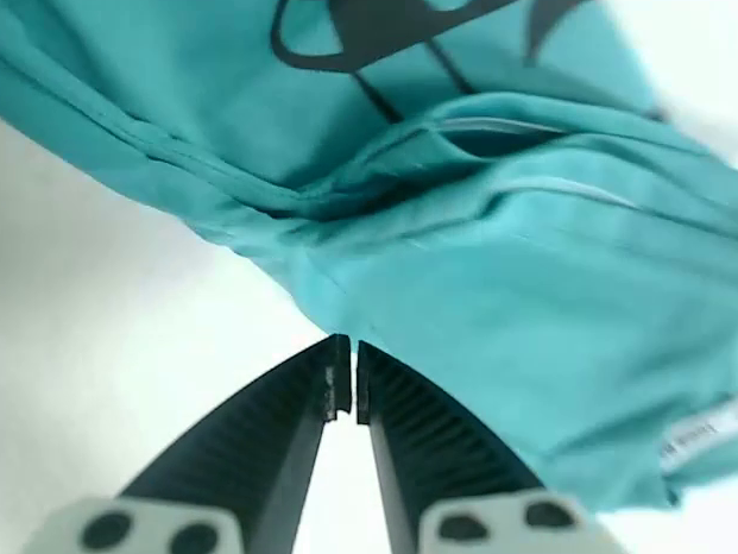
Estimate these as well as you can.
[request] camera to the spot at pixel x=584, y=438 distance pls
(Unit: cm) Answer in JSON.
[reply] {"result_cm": 19.0}
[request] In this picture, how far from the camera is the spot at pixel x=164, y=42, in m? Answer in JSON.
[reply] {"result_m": 0.139}
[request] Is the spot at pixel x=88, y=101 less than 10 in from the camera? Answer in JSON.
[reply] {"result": true}
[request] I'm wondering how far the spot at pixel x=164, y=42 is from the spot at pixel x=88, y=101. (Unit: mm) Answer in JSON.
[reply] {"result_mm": 25}
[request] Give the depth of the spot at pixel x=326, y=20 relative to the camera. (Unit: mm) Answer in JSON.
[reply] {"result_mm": 142}
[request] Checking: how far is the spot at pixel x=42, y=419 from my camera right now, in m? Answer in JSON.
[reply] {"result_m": 0.184}
